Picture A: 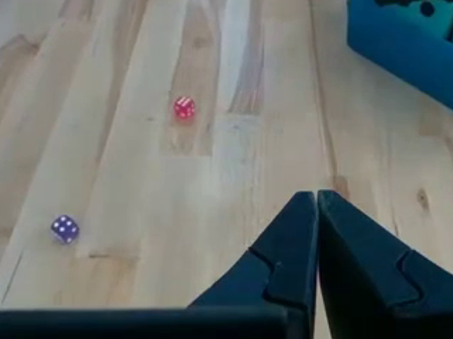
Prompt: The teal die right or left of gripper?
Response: Right.

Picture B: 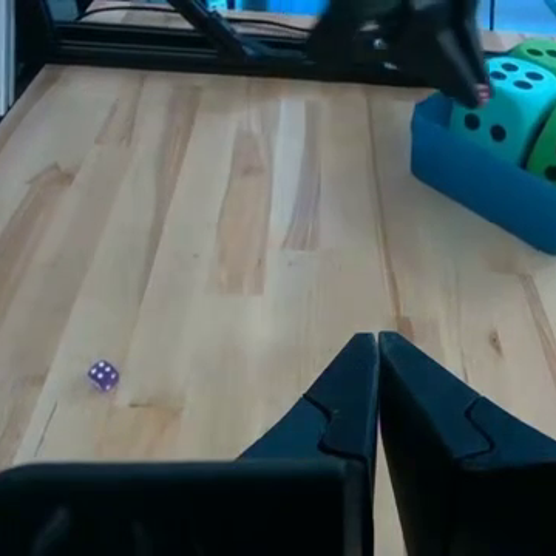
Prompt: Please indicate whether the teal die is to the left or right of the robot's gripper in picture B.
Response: Right.

